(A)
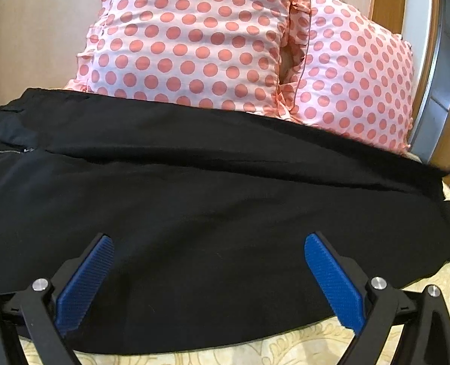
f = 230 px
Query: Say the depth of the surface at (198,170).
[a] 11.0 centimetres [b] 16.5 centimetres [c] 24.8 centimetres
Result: [c] 24.8 centimetres
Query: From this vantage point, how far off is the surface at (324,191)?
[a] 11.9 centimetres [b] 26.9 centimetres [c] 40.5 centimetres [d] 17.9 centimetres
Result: [b] 26.9 centimetres
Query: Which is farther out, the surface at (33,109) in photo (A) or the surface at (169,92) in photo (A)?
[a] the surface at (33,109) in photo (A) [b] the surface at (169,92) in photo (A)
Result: [b] the surface at (169,92) in photo (A)
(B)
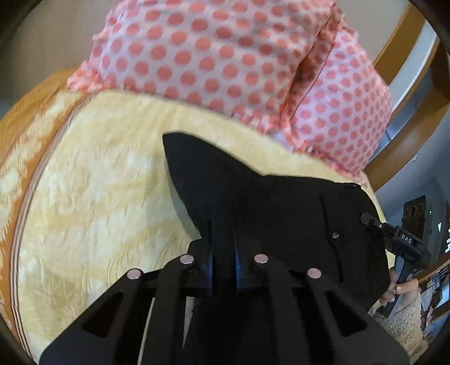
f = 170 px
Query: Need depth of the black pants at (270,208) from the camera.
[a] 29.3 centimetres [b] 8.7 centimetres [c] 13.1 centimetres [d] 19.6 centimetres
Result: [d] 19.6 centimetres
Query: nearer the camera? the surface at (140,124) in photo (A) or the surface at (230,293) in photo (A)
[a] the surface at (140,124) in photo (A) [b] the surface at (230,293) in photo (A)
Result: [b] the surface at (230,293) in photo (A)
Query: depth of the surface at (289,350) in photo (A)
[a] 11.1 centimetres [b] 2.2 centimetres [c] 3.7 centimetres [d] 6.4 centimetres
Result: [a] 11.1 centimetres
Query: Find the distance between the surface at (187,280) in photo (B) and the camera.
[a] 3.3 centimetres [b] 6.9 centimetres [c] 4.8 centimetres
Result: [b] 6.9 centimetres
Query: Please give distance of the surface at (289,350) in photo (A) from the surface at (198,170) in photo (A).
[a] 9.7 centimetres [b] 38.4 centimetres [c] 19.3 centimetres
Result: [c] 19.3 centimetres
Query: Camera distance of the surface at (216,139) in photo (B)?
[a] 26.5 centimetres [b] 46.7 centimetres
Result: [a] 26.5 centimetres
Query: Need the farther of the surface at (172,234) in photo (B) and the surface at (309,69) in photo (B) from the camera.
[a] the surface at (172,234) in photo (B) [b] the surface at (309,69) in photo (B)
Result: [b] the surface at (309,69) in photo (B)
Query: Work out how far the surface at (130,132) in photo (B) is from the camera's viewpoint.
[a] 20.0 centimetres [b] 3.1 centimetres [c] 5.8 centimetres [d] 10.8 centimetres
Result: [a] 20.0 centimetres
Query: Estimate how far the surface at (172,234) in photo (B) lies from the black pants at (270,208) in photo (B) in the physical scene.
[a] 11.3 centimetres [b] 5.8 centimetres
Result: [a] 11.3 centimetres
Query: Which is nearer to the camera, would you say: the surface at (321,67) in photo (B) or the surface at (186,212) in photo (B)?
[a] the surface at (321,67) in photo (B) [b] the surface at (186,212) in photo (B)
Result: [b] the surface at (186,212) in photo (B)
